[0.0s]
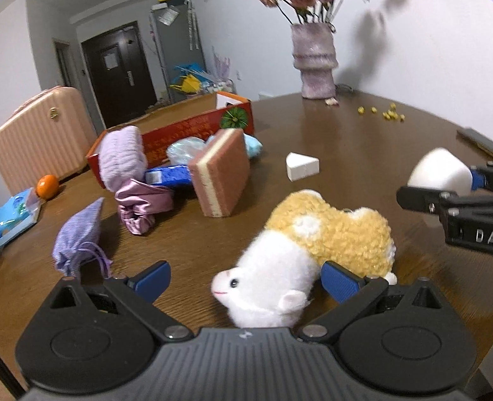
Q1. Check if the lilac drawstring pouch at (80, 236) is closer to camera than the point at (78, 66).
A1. yes

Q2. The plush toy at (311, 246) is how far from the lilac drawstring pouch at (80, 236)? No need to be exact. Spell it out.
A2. twenty-four centimetres

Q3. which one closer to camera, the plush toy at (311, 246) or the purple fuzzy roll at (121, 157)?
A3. the plush toy

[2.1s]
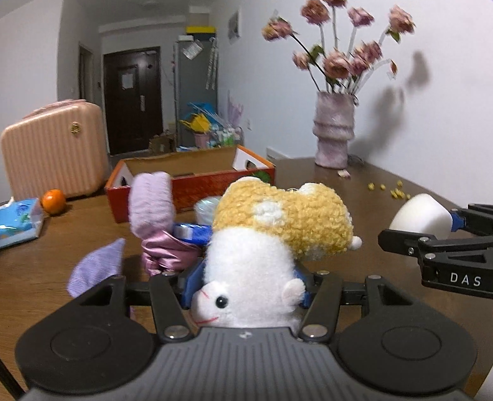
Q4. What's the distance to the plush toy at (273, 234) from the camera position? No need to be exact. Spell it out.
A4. thirteen centimetres

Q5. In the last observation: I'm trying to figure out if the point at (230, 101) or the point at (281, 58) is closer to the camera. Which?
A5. the point at (281, 58)

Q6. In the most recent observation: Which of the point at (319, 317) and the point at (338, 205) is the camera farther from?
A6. the point at (338, 205)

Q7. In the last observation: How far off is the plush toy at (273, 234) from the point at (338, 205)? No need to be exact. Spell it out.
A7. five centimetres

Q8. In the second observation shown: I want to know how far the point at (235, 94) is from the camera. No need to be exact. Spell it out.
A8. two hundred twenty centimetres

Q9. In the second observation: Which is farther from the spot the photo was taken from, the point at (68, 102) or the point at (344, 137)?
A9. the point at (344, 137)

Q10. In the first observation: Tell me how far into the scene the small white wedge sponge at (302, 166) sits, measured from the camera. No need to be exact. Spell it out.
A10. thirty centimetres

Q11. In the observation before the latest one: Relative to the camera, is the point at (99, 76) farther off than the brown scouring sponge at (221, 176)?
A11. yes

